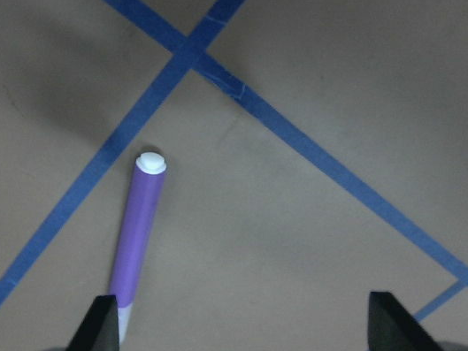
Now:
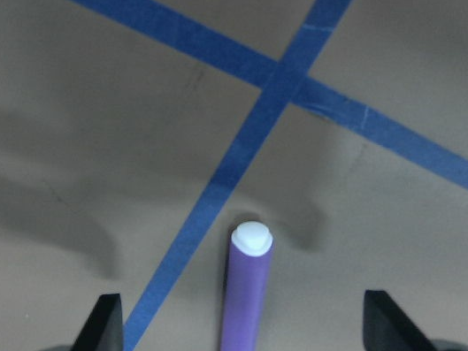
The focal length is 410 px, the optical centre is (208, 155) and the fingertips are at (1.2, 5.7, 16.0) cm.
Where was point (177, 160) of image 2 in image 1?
[106, 93]
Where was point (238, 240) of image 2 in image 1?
[141, 163]
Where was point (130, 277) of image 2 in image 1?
[56, 180]
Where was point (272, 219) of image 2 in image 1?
[167, 154]
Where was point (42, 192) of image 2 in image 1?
[2, 95]
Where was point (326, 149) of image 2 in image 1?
[213, 109]
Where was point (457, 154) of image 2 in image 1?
[305, 134]
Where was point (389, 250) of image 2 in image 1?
[250, 197]
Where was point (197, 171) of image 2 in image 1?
[119, 105]
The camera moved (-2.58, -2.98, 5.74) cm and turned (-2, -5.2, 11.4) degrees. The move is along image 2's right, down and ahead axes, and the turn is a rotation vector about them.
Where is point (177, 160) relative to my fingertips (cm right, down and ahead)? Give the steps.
Match in image 1: (106, 93)
Lens distortion: small
With the camera's turn undone = (106, 93) rotated by (2, 5.2, -11.4) degrees = (133, 97)
Disparity in y = 97 - 160 = -63 px
Pixels from centre = 97 - 155 = -58 px
Depth = (focal length * move down - pixels from centre * move ahead) / disparity = (410 * (-2.98) - (-58) * 5.74) / (-63) = (-1221.8 - (-332.92)) / (-63) = -888.88 / (-63) = 14.1 cm
Right of the camera = (x - centre x) * depth / focal length = (177 - 208) * 14.1 / 410 = -1.1 cm
Down from the camera = (y - centre y) * depth / focal length = (160 - 155) * 14.1 / 410 = 0.2 cm
From the fingertips = (right, down, depth) - fingertips = (-1.1, 0.2, 14.1) - (1.2, 5.7, 16.0) = (-2.3, -5.5, -1.9) cm
Is that point where the fingertips would close? no
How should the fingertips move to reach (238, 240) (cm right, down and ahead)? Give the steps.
Match in image 1: (141, 163)
Lens distortion: small
With the camera's turn undone = (141, 163) rotated by (2, 5.2, -11.4) degrees = (180, 158)
Disparity in y = 158 - 240 = -82 px
Pixels from centre = 158 - 155 = 3 px
Depth = (focal length * move down - pixels from centre * move ahead) / disparity = (410 * (-2.98) - 3 * 5.74) / (-82) = (-1221.8 - 17.22) / (-82) = -1239.02 / (-82) = 15.1 cm
Right of the camera = (x - centre x) * depth / focal length = (238 - 208) * 15.1 / 410 = 1.1 cm
Down from the camera = (y - centre y) * depth / focal length = (240 - 155) * 15.1 / 410 = 3.1 cm
From the fingertips = (right, down, depth) - fingertips = (1.1, 3.1, 15.1) - (1.2, 5.7, 16.0) = (-0.1, -2.6, -0.9) cm
Is that point where the fingertips would close? no
